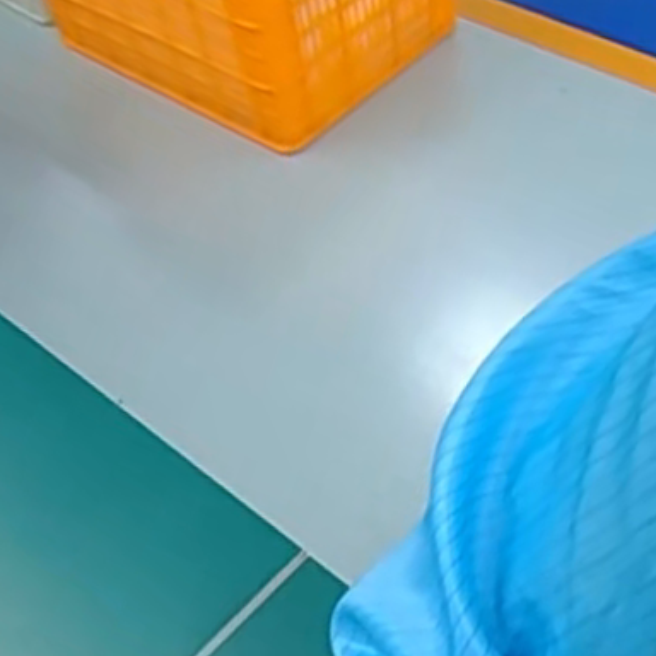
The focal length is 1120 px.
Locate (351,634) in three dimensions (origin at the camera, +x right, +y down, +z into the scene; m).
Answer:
(0.008, 0.097, 0.358)

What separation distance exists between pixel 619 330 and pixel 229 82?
4.507 feet

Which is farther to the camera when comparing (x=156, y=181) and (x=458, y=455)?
(x=156, y=181)

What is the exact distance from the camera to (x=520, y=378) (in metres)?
0.324

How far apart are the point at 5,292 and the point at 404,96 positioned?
2.248 feet

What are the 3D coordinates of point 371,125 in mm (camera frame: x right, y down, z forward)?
(68, -312, 1721)

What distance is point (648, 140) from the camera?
1.606 m

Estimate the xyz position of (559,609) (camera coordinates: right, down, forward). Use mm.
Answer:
(59, 71, 285)

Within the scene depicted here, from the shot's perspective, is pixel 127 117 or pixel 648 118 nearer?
pixel 648 118

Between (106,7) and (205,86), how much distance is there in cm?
23.3

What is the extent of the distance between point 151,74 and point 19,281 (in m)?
0.384

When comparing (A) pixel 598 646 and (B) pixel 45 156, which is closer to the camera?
(A) pixel 598 646

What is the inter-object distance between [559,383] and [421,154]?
143.7cm

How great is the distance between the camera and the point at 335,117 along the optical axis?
1.705m

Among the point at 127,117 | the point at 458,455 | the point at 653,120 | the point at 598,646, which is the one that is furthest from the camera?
the point at 127,117

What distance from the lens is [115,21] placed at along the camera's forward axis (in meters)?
1.779

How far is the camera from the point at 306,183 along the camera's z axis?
5.788ft

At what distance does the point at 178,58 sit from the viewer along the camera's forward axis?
66.63 inches

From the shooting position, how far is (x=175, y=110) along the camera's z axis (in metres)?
1.782

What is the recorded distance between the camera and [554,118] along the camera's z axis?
1.651 metres

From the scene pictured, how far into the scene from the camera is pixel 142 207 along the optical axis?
1.788m

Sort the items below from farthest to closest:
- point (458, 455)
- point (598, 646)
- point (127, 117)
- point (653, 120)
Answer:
point (127, 117) → point (653, 120) → point (458, 455) → point (598, 646)

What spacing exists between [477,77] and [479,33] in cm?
6.5
